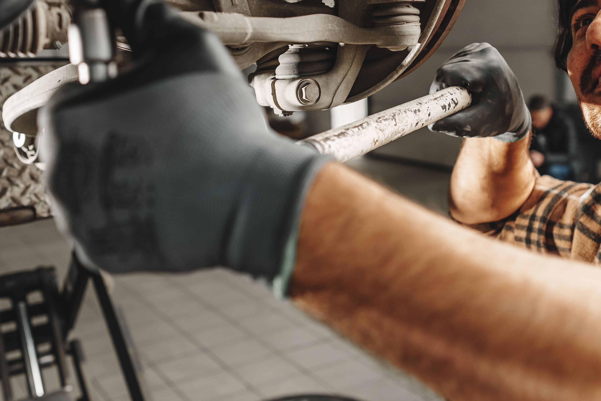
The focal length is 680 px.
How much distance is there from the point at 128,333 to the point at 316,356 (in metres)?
1.60

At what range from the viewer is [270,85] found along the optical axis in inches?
43.8

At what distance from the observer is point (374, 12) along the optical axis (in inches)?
39.5

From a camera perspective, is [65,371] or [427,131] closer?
[65,371]

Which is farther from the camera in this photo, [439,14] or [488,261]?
[439,14]

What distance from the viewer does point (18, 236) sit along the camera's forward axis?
626 centimetres

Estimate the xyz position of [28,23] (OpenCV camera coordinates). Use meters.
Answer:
(-0.30, -0.20, 0.79)

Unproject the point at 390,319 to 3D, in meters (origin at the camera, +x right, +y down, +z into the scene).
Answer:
(0.07, 0.10, 0.56)

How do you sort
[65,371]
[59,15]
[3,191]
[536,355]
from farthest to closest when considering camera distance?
[65,371], [3,191], [59,15], [536,355]

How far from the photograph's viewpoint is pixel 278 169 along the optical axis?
571 millimetres

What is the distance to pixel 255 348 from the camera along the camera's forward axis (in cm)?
359

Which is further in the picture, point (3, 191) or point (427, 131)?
point (427, 131)

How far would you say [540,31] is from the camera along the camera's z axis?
6427 mm

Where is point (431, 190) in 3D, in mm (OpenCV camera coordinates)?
(1356, -107, 6960)

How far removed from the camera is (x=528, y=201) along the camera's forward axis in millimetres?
1562

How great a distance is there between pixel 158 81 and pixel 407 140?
8017mm

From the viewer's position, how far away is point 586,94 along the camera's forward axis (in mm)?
1169

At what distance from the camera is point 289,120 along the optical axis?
27.4ft

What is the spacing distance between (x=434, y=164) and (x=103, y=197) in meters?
7.58

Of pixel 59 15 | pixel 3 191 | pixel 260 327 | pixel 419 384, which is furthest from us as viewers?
pixel 260 327

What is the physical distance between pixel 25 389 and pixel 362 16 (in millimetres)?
2820

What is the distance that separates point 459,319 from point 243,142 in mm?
228

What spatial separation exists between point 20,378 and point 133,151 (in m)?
3.60
